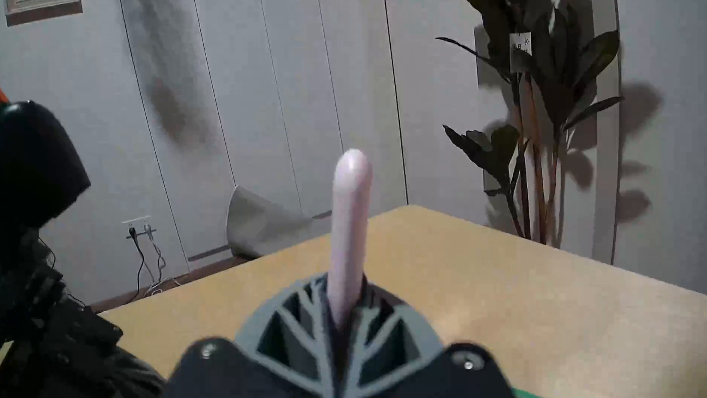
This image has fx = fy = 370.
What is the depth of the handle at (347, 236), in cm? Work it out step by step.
Real size ≈ 4.9 cm
Edge pixels: (339, 328), (355, 149)
Apparent size = √((355 - 339)² + (328 - 149)²) = 180 px
Distance from the camera = focal length × real size / apparent size = 370 × 4.9 / 180 = 10.1 cm
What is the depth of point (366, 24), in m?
2.089
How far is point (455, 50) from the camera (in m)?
1.775
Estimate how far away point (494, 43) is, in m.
1.142
